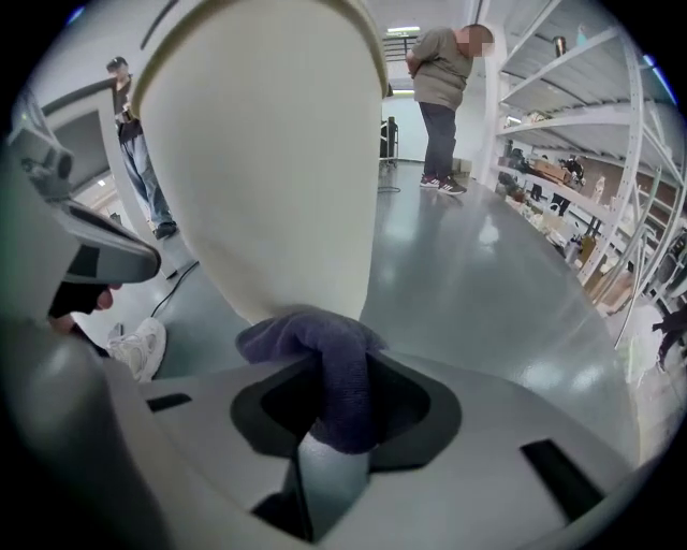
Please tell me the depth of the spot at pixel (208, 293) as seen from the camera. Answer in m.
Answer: 0.394 meters.
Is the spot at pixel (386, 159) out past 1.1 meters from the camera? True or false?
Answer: True.
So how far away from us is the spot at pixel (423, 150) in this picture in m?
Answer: 3.957 meters.
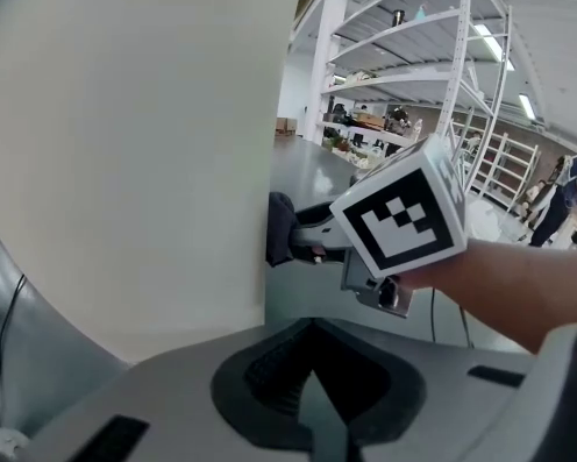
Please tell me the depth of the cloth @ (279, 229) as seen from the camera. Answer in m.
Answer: 0.196 meters.
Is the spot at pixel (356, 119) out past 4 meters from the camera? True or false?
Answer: False.
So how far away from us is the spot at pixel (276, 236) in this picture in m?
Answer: 0.195 meters.
